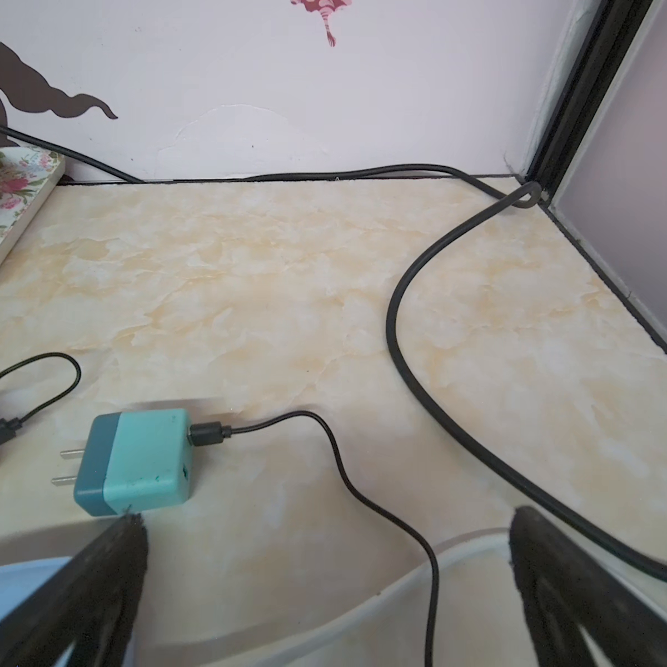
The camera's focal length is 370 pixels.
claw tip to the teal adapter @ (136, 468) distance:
0.122m.
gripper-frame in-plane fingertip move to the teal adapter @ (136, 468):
0.091m to the left and 0.049m down.
